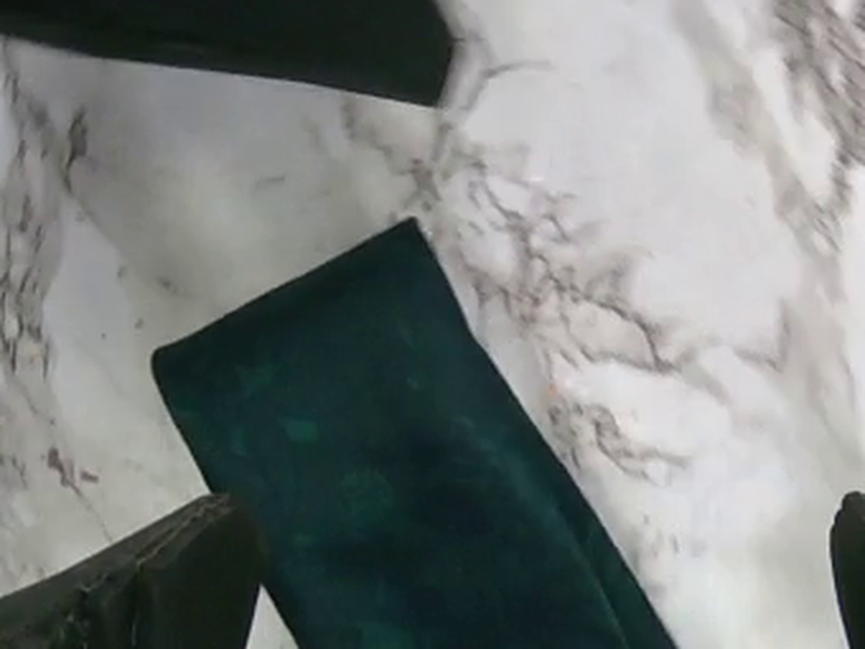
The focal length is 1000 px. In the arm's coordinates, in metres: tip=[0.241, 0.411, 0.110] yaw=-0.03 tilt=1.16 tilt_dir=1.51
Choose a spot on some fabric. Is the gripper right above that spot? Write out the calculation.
Fabric: pixel (471, 619)
Spot straight below the gripper: (535, 558)
Gap right in the picture ≈ -0.012 m
Gap up in the picture ≈ -0.011 m
Picture right, in the arm's axes = (cos(yaw), sin(yaw)) = (cos(-0.03), sin(-0.03)) = (1.000, -0.030)
Picture up, in the arm's axes = (-sin(yaw), cos(yaw)) = (0.030, 1.000)
Move = gap right × picture right + gap up × picture up = -0.012 × (1.000, -0.030) + (-0.011) × (0.030, 1.000) = (-0.012, -0.011) m
New position = tip + move = (0.241, 0.411) + (-0.012, -0.011) = (0.229, 0.400) m
Length of the move = √((-0.012)² + (-0.011)²) = 0.016 m
Lined up (within 0.02 m)? 0.016 < 0.02, so yes
